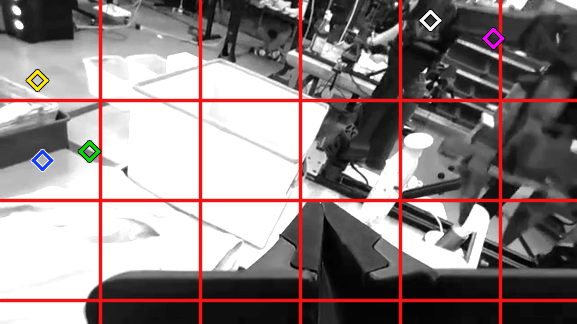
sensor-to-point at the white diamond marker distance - 51.3 cm
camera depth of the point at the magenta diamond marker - 43.8 cm
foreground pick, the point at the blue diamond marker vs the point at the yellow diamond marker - the point at the blue diamond marker
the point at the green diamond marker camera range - 195.3 cm
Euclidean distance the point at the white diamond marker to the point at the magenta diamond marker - 11.5 cm
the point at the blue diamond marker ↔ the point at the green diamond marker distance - 25.4 cm
